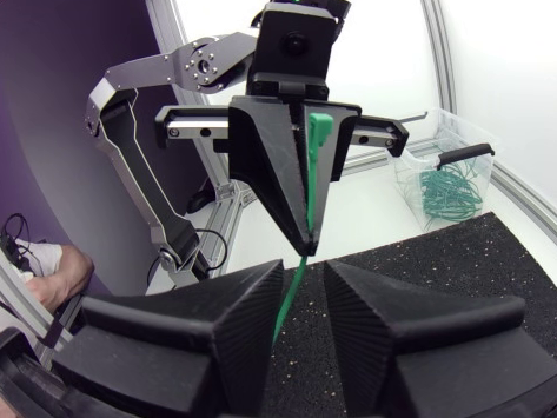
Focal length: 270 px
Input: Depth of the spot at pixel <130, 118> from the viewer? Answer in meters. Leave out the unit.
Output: 0.385
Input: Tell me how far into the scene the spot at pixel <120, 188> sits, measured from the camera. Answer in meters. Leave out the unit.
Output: 1.547
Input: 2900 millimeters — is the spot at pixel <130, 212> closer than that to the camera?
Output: Yes.
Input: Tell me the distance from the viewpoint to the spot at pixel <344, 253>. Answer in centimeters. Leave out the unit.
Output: 50.6
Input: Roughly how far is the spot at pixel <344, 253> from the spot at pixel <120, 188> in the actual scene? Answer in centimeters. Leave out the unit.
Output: 158.3
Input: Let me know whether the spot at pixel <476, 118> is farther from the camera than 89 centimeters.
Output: No.
